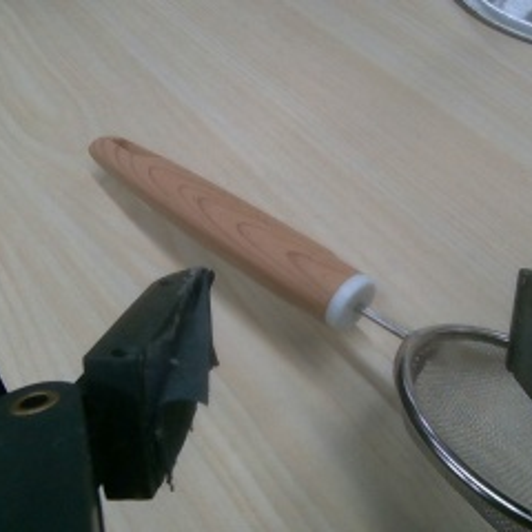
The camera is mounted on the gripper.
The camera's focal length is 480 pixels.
How broad is the reddish wooden handle, in mm? Reply in plain English. Side to side, the width of the reddish wooden handle is about 17 mm.
Looking at this photo, what's the depth of the reddish wooden handle, in mm? Reply in plain English. The distance between the camera and the reddish wooden handle comes out to 143 mm.
